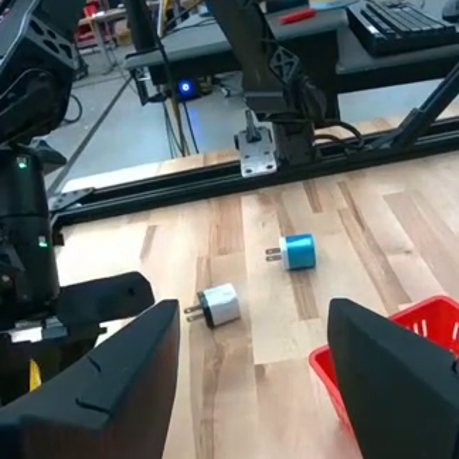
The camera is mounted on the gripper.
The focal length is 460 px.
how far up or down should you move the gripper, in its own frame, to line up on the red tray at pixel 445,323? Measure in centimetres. Down 11.1 cm
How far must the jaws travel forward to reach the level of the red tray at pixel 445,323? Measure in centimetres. 18.1 cm
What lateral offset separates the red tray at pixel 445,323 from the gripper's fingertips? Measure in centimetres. Right 14.9 cm
